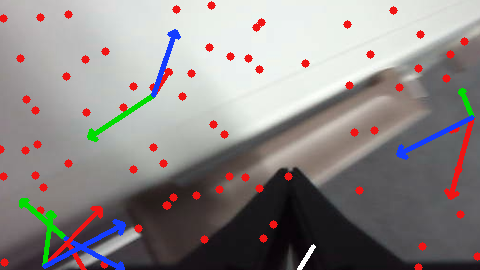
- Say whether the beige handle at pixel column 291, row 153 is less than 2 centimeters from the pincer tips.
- No
